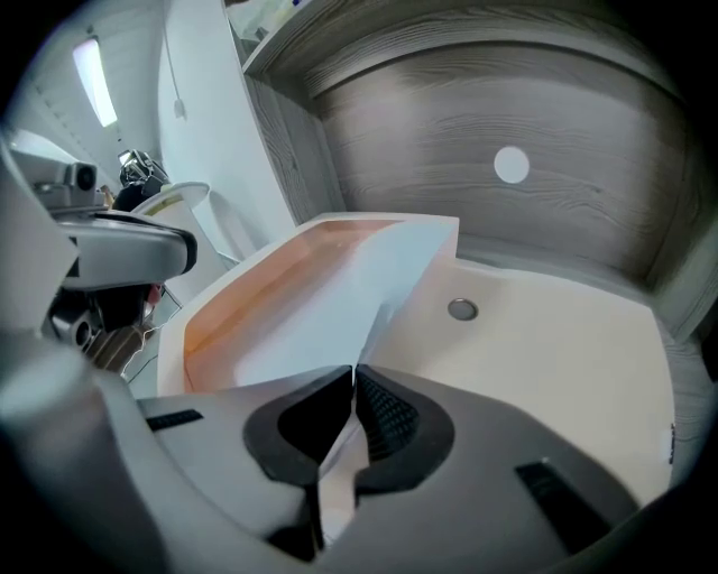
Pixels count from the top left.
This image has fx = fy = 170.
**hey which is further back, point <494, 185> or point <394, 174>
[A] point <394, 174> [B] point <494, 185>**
A

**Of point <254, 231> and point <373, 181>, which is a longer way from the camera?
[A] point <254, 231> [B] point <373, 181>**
A

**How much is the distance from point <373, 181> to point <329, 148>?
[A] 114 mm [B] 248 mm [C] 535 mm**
A

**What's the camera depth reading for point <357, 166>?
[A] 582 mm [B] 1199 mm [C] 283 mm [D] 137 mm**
C

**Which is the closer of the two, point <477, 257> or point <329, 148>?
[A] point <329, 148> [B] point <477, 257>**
B

